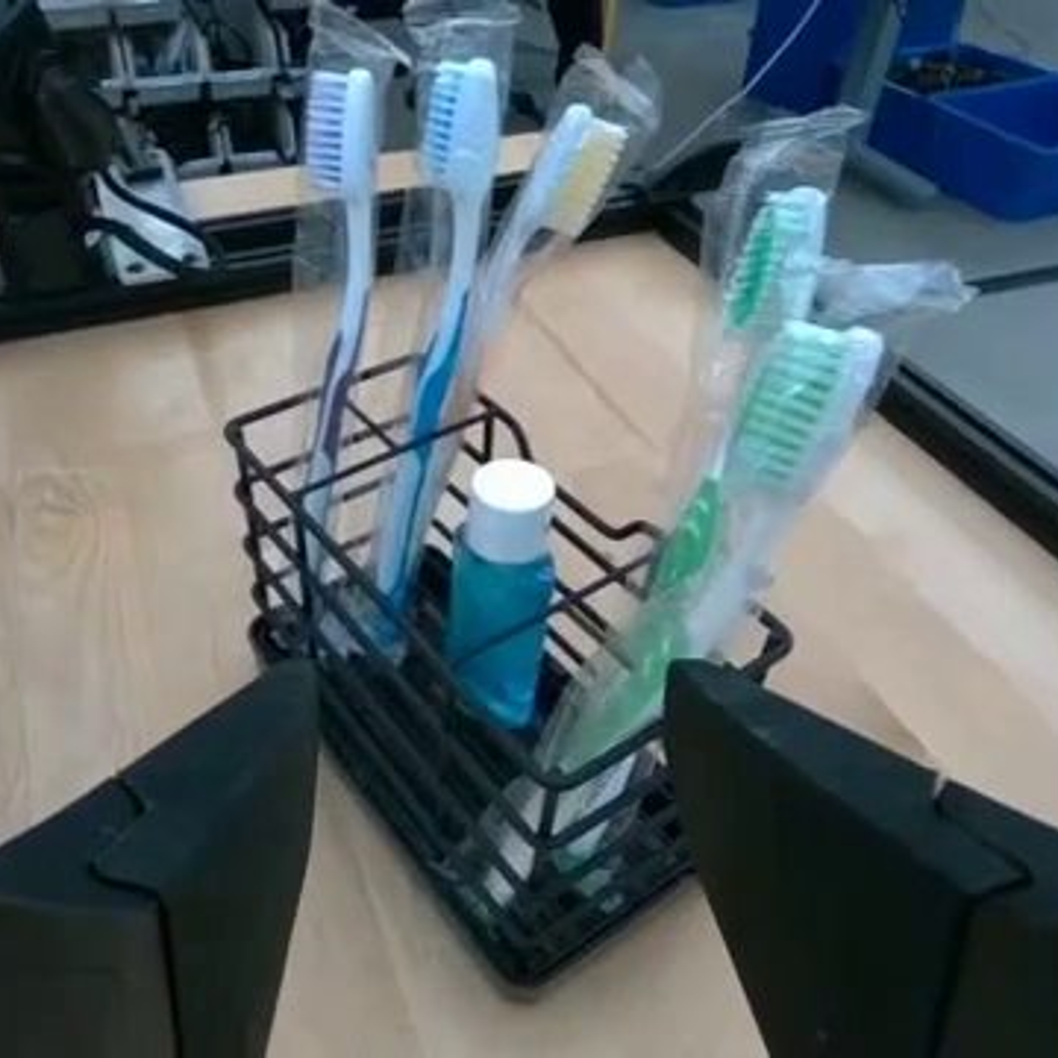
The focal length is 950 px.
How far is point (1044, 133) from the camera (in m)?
2.694
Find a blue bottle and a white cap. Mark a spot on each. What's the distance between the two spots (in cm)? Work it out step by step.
Blue bottle: pixel (501, 548), depth ≈ 25.5 cm
White cap: pixel (515, 486), depth ≈ 25.3 cm
Difference in the image plane ≈ 1.7 cm
Depth difference = 25.5 - 25.3 = 0.2 cm
Distance = √(difference in the image plane² + depth difference²) = √(1.7² + 0.2²) = 1.7 cm
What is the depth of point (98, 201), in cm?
51.6
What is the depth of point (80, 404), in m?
0.468
